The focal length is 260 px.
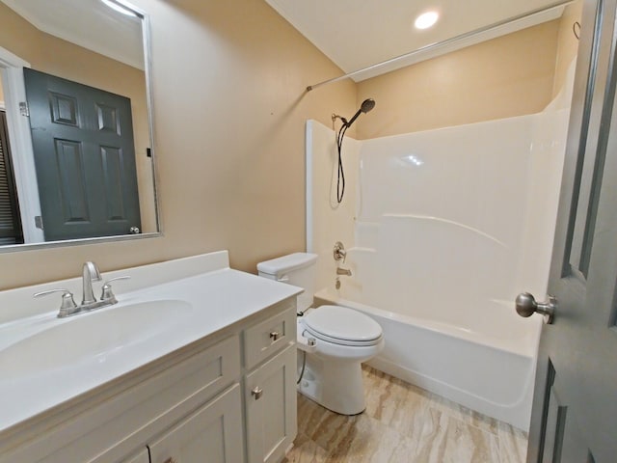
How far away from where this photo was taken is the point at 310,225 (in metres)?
1.94

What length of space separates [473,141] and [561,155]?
63 centimetres

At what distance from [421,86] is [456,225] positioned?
1206 millimetres

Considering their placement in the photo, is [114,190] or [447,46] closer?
[114,190]

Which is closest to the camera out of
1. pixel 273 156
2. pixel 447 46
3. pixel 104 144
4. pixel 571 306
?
pixel 571 306

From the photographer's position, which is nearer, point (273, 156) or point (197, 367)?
point (197, 367)

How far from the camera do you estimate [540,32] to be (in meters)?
1.71

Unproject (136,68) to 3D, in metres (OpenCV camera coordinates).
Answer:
(-0.68, -0.64, 1.01)

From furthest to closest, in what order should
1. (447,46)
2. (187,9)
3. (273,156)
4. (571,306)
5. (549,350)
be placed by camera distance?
(447,46)
(273,156)
(187,9)
(549,350)
(571,306)

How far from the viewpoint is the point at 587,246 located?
0.47 m

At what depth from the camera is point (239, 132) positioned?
1.40 meters

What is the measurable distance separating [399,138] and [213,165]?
1663mm

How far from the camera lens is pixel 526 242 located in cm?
174

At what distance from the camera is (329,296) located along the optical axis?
6.26 ft

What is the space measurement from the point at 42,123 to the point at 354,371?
169 cm

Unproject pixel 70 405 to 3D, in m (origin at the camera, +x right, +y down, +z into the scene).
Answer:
(-0.44, 0.32, 0.48)

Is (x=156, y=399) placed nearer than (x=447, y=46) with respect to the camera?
Yes

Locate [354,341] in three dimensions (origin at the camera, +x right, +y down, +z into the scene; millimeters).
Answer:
(230, 554, 1283)

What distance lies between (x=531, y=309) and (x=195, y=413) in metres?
0.91

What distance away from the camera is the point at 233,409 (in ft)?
2.69

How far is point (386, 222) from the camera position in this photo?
235 cm

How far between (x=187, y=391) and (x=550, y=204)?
1.98 m

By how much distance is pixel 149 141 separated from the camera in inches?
41.5
